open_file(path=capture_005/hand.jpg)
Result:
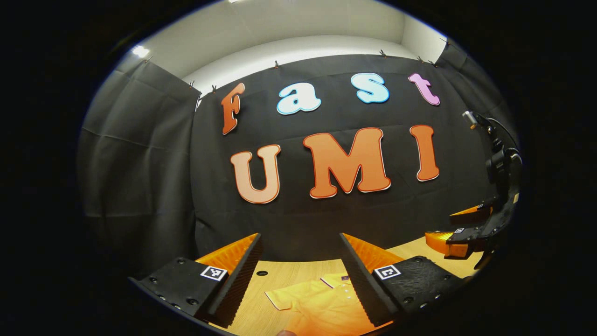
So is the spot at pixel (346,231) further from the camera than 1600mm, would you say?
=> Nope.
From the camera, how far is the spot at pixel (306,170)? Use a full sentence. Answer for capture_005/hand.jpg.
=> The spot at pixel (306,170) is at a depth of 680mm.
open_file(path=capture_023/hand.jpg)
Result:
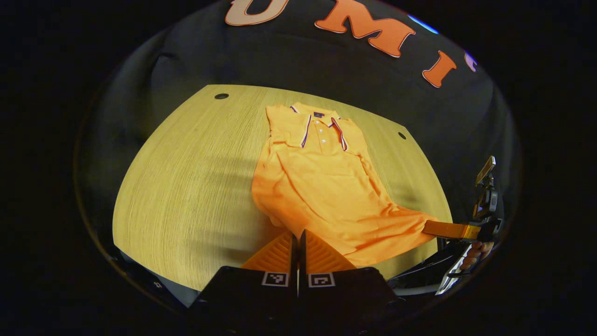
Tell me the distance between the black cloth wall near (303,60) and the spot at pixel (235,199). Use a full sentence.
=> The distance of the black cloth wall near (303,60) from the spot at pixel (235,199) is about 595mm.
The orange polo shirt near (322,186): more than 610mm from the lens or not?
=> Nope.
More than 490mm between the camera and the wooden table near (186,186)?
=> Nope.
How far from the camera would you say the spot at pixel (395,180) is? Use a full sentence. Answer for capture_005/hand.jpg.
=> The z-distance from the camera to the spot at pixel (395,180) is 609mm.
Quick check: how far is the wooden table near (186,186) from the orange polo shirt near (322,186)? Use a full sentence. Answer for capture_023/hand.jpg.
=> The distance separating the wooden table near (186,186) and the orange polo shirt near (322,186) is roughly 287mm.
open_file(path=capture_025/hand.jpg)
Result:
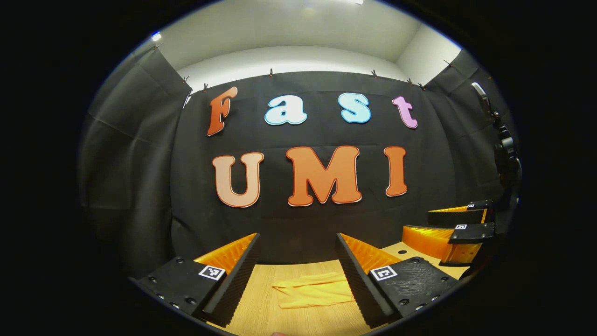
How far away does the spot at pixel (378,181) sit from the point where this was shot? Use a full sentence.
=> The estimated depth of the spot at pixel (378,181) from the camera is 744mm.
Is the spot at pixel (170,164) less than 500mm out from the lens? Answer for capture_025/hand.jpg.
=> Nope.
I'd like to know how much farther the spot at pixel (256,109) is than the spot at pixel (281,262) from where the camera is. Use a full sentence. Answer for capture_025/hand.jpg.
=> The range offset of the spot at pixel (256,109) beyond the spot at pixel (281,262) is 106mm.
